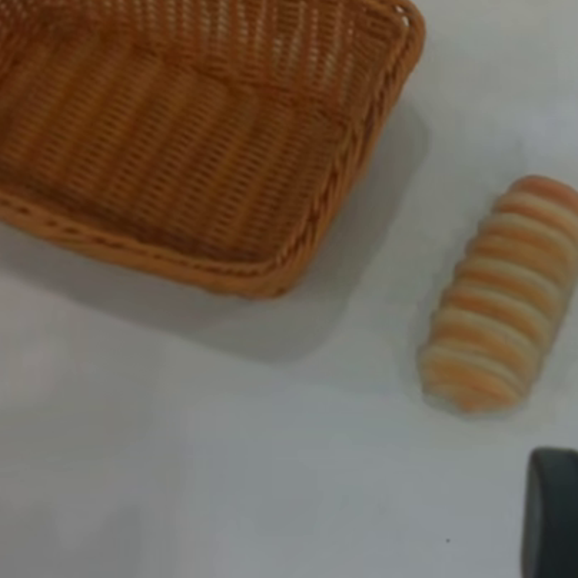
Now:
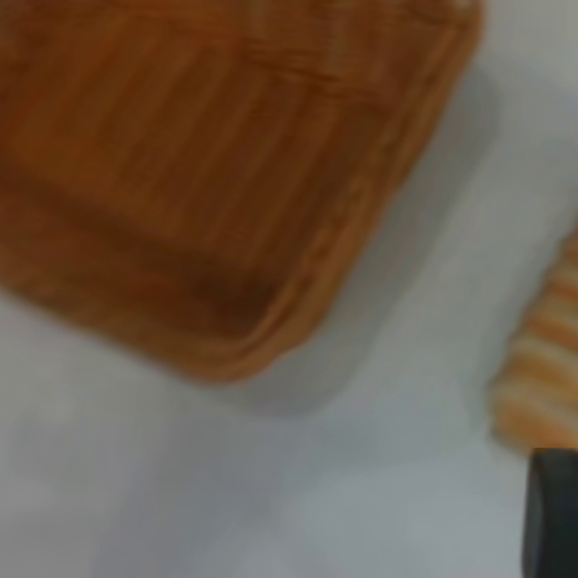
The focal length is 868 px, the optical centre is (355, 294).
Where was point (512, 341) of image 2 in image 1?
[437, 314]
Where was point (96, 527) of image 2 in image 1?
[70, 489]
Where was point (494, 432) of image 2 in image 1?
[422, 394]
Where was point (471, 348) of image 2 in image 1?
[400, 331]
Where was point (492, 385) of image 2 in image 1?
[422, 348]
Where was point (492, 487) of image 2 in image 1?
[423, 436]
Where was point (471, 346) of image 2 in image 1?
[400, 330]
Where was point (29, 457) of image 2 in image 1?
[5, 433]
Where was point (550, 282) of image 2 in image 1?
[463, 269]
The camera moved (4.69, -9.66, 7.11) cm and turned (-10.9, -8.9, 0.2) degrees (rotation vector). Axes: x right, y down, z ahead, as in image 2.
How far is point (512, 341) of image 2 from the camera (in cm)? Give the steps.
In image 1: (437, 314)
Lens distortion: small
Without the rotation = (437, 314) rotated by (10.9, 8.9, -0.2) degrees = (579, 145)
Disparity in y = 145 - 341 = -196 px
Pixels from centre = 145 - 294 = -149 px
Depth = (focal length * move down - pixels from centre * move ahead) / disparity = (868 * (-9.66) - (-149) * 7.11) / (-196) = (-8384.88 - (-1059.39)) / (-196) = -7325.49 / (-196) = 37.4 cm
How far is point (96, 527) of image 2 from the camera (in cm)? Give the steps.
In image 1: (70, 489)
Lens distortion: small
Without the rotation = (70, 489) rotated by (10.9, 8.9, -0.2) degrees = (219, 317)
Disparity in y = 317 - 527 = -210 px
Pixels from centre = 317 - 294 = 23 px
Depth = (focal length * move down - pixels from centre * move ahead) / disparity = (868 * (-9.66) - 23 * 7.11) / (-210) = (-8384.88 - 163.53) / (-210) = -8548.41 / (-210) = 40.7 cm
